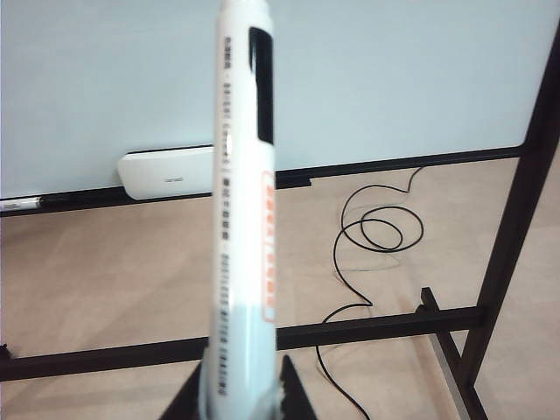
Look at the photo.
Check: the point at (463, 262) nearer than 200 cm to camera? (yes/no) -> yes
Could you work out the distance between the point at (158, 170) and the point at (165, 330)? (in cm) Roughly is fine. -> I get 84 cm.
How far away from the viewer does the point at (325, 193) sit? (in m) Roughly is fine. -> 1.67 m.
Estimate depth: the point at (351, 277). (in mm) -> I'd estimate 1281 mm.
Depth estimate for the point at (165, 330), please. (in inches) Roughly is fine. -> Roughly 47 in from the viewpoint.
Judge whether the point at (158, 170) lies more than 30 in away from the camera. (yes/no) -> no
